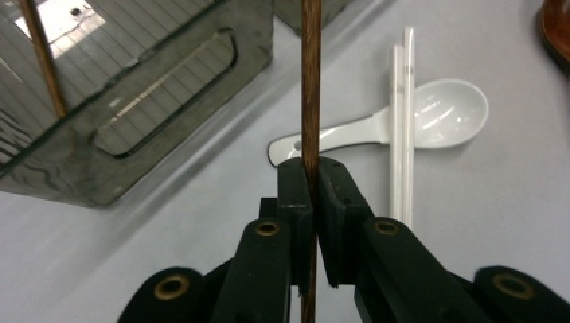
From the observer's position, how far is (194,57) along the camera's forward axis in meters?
0.134

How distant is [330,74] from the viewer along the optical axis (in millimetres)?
203

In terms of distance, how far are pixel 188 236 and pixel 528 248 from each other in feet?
0.665

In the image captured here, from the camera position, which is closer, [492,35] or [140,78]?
[140,78]

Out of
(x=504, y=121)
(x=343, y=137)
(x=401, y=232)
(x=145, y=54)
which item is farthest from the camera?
(x=504, y=121)

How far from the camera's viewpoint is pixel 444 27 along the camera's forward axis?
0.713 feet

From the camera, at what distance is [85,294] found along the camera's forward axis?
15.8 centimetres

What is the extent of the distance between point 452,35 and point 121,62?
239 millimetres

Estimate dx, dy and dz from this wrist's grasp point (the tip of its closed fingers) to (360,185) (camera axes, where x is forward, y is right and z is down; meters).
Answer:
(0.068, 0.038, 0.007)

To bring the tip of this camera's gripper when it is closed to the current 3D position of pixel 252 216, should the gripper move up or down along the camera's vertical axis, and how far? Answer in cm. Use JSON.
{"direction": "down", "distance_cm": 2.5}

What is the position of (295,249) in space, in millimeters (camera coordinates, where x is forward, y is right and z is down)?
(73, 3, 22)

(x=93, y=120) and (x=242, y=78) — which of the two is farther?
(x=242, y=78)

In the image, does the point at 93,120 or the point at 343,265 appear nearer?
the point at 343,265

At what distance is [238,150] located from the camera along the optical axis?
0.608ft

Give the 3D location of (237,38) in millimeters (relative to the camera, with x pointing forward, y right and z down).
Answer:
(149, -24, -63)

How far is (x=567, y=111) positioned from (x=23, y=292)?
35.7 centimetres

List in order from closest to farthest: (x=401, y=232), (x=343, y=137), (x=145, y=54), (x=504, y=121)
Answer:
(x=401, y=232) → (x=145, y=54) → (x=343, y=137) → (x=504, y=121)

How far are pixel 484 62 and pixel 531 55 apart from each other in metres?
0.037

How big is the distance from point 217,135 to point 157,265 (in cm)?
8.4

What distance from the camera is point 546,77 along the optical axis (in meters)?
0.208

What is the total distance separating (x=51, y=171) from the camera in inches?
4.58

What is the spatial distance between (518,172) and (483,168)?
0.075 feet

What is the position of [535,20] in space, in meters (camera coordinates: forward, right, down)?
(0.222, 0.192, -0.108)

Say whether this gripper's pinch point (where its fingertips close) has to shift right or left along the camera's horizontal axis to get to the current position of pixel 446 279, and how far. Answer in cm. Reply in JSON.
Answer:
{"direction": "right", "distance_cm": 2.0}

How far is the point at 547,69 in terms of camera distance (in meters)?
0.210

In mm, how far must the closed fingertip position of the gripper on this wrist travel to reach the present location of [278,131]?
82

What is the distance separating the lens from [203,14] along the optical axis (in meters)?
0.121
